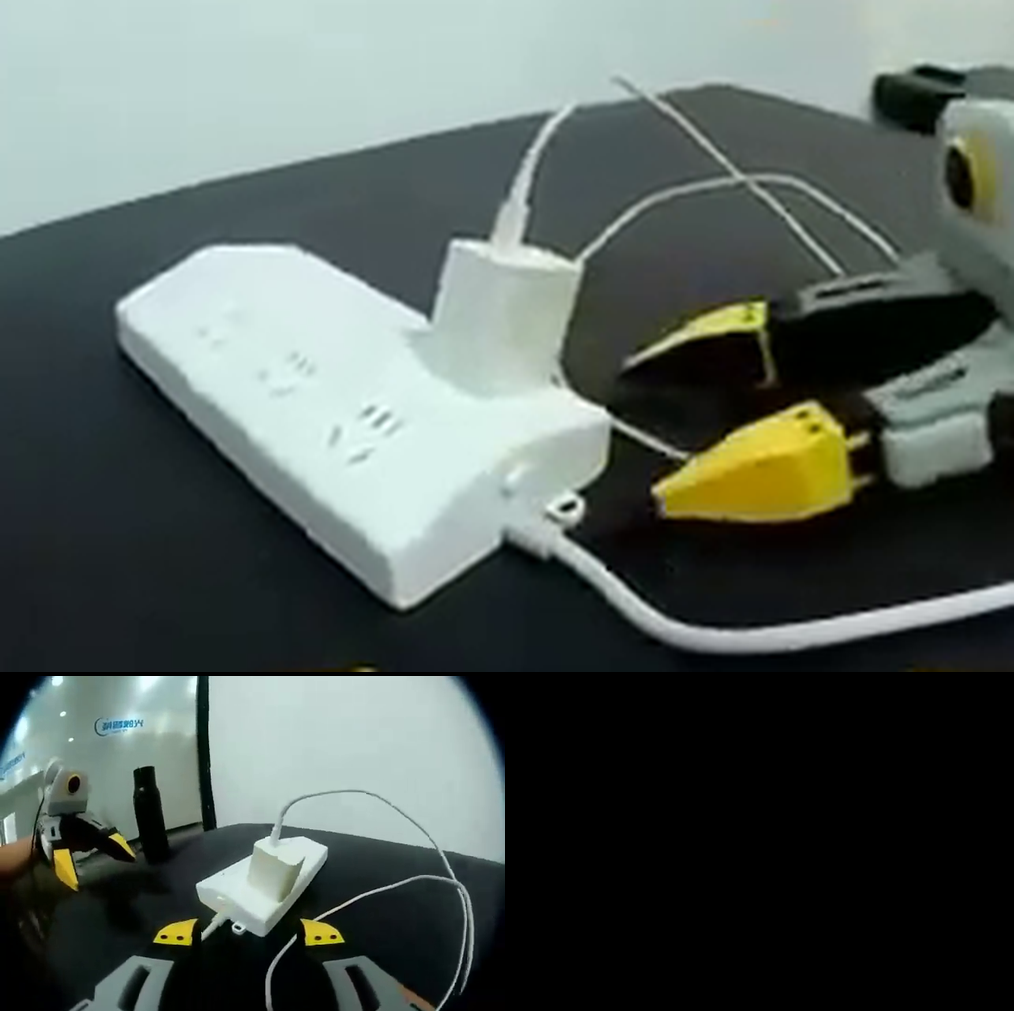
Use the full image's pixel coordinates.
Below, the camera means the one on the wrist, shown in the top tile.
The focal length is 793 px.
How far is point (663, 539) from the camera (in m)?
0.26
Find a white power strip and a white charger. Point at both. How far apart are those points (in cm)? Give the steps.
White power strip: at (364, 416), depth ≈ 24.5 cm
White charger: at (503, 312), depth ≈ 25.6 cm
Difference in the image plane ≈ 5.6 cm
Depth difference = 25.6 - 24.5 = 1.1 cm
Distance = sqrt(difference in the image plane^2 + depth difference^2) = sqrt(5.6^2 + 1.1^2) = 5.7 cm
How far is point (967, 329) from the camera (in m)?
0.27
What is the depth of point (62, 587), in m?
0.20
